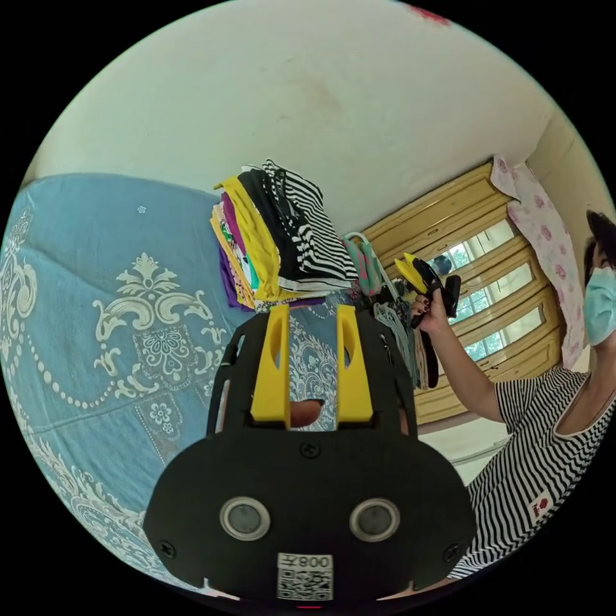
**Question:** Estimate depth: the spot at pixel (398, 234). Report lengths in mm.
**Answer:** About 1518 mm.

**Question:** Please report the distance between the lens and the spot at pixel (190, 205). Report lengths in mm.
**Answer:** About 521 mm.

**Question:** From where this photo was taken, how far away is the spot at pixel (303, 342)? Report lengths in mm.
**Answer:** About 730 mm.

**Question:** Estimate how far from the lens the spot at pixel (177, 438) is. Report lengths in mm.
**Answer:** About 260 mm.

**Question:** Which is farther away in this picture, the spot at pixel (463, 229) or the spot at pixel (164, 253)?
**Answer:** The spot at pixel (463, 229).

